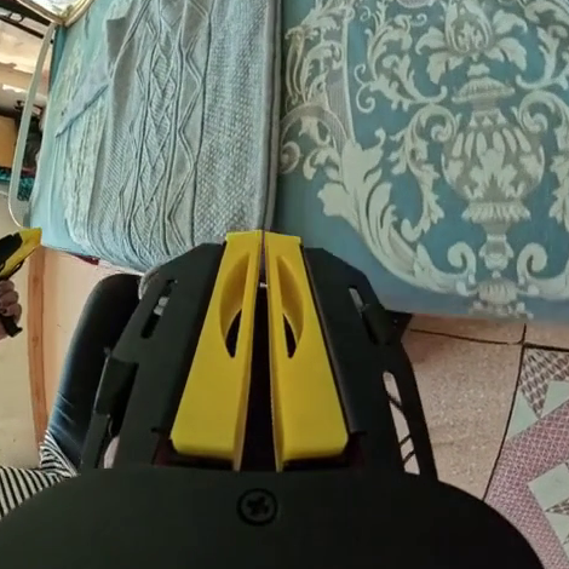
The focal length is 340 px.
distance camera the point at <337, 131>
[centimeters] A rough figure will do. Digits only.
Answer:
26
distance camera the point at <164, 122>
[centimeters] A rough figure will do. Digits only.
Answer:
41
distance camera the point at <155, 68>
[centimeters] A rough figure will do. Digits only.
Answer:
44
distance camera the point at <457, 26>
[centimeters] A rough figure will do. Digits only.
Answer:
19
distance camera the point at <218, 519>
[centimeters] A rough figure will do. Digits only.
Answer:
5
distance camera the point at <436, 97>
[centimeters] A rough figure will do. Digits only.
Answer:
20
